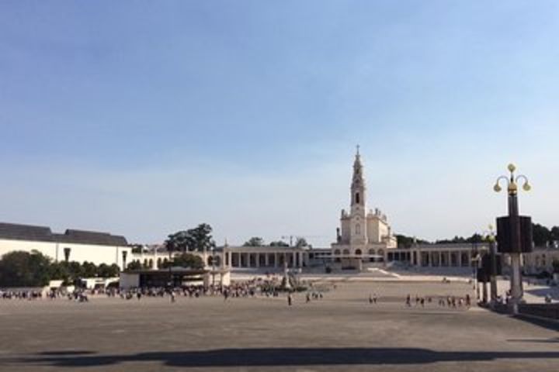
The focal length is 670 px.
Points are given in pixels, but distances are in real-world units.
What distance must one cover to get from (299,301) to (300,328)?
31.3m

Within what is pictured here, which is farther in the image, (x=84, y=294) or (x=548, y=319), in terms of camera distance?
(x=84, y=294)

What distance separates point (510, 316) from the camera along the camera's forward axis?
38406mm

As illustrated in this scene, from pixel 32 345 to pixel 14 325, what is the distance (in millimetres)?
9973

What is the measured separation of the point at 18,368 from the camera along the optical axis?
1755 cm

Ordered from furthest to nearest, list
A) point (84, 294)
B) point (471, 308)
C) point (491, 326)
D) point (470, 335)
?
point (84, 294)
point (471, 308)
point (491, 326)
point (470, 335)

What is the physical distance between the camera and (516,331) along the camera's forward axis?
93.4ft

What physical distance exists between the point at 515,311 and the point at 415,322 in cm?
889

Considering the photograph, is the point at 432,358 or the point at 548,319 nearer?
the point at 432,358

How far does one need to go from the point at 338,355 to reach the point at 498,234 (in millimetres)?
19104

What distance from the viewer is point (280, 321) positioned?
34.2m

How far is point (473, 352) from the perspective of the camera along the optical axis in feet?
67.3

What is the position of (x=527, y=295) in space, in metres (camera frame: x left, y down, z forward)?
(-25.28, 11.20, 68.56)

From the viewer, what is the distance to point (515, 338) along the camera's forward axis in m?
25.2

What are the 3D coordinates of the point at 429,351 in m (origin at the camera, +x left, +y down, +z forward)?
(-4.64, 5.12, 20.80)

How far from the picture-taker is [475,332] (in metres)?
27.7

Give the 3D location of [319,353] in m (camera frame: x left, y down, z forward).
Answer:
(-1.20, 5.06, 20.27)

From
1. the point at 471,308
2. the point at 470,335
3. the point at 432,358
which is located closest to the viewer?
the point at 432,358

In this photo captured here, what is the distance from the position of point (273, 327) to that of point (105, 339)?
8.12 metres

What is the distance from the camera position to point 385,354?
2016cm

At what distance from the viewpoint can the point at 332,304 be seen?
2099 inches

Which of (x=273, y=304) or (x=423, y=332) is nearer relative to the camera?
(x=423, y=332)

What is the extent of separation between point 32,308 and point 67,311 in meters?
7.42
